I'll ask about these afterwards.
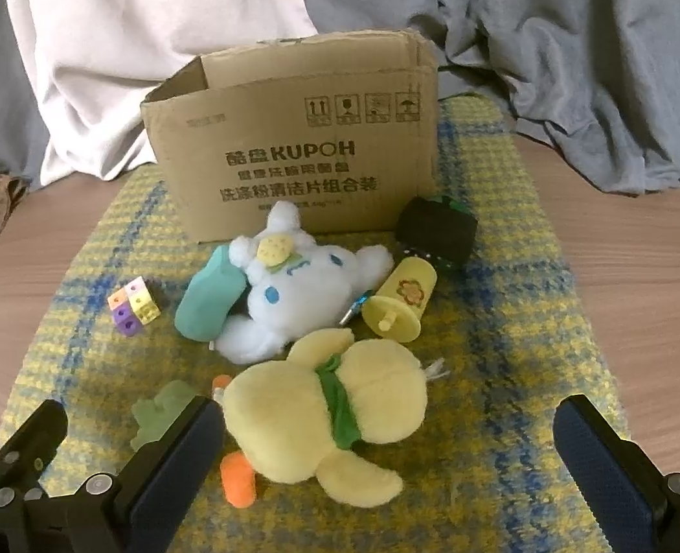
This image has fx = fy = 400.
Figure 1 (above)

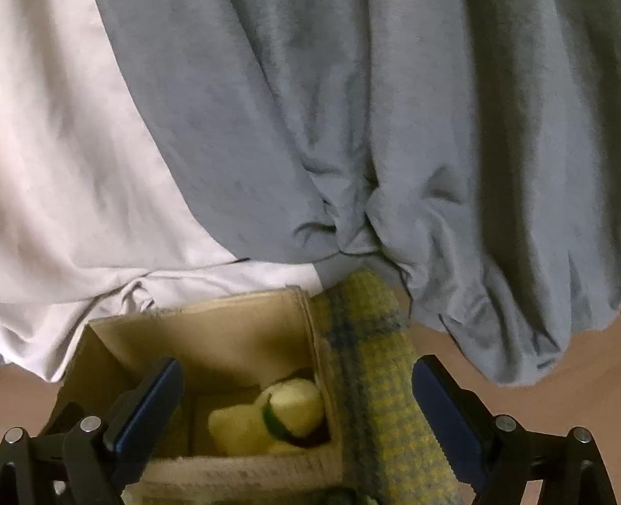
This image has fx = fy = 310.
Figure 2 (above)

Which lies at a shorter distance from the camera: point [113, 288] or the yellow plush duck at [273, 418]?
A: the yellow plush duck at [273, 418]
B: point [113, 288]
A
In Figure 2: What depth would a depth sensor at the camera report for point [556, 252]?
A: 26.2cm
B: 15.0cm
A
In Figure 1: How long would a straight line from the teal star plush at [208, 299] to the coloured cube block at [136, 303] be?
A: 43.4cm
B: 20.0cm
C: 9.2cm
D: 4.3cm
C
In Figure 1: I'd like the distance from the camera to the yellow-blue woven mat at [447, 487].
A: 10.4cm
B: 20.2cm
B
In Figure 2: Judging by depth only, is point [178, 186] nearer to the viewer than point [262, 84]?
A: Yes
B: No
B
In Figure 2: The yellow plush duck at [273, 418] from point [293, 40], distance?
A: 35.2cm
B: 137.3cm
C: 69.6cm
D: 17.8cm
A
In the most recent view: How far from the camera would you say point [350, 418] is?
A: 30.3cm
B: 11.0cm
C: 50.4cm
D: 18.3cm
A
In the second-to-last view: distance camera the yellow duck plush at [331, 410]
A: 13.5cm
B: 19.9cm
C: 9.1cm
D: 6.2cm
B
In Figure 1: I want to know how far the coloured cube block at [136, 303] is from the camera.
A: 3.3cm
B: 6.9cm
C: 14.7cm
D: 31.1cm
D
